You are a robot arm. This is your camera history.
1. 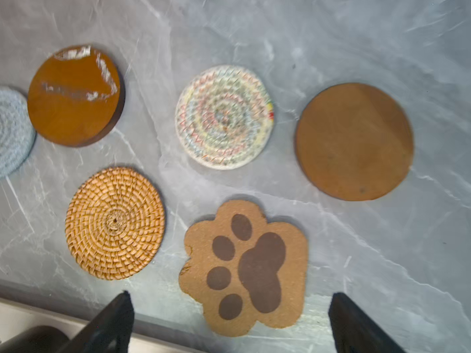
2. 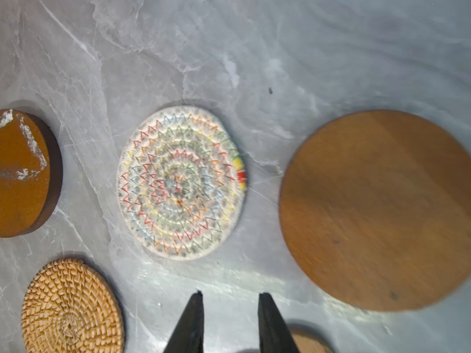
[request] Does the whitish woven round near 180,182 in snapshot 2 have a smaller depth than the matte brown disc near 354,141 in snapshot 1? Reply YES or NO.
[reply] YES.
